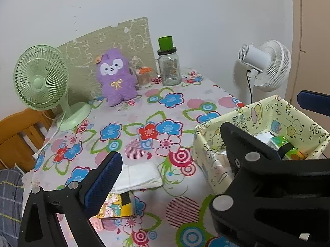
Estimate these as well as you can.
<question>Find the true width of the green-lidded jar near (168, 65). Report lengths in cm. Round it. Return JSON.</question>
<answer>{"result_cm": 8}</answer>
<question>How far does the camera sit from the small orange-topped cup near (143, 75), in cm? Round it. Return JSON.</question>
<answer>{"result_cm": 59}</answer>
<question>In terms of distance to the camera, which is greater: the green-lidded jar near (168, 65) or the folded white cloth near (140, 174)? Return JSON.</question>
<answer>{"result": "green-lidded jar"}</answer>
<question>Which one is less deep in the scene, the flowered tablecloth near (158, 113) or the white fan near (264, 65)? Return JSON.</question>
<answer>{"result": "flowered tablecloth"}</answer>
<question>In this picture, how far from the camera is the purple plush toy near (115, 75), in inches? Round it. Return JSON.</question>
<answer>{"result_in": 20}</answer>
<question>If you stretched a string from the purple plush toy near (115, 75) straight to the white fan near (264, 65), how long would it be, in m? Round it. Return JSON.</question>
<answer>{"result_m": 0.68}</answer>
